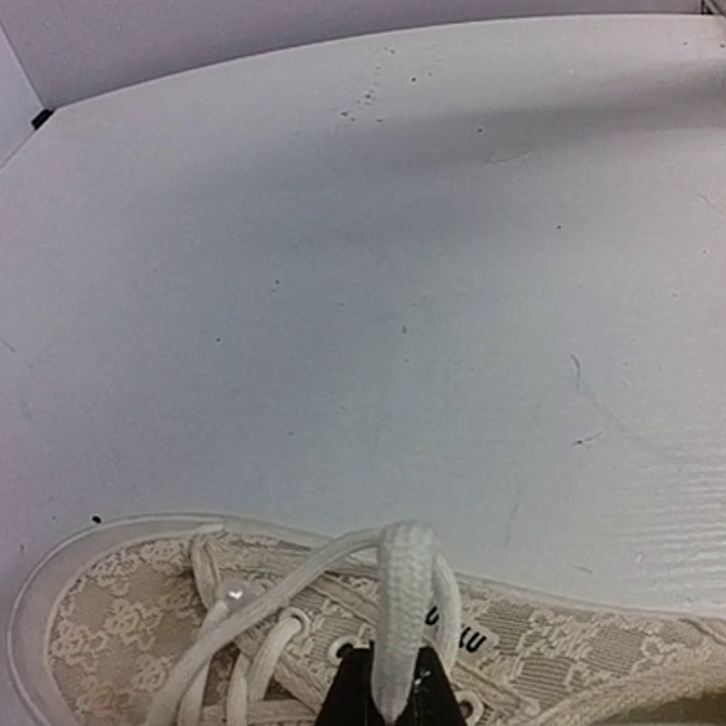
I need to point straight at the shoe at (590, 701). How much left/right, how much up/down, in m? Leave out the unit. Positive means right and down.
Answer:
0.037, 0.017
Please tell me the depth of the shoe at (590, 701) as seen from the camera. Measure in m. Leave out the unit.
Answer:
0.102
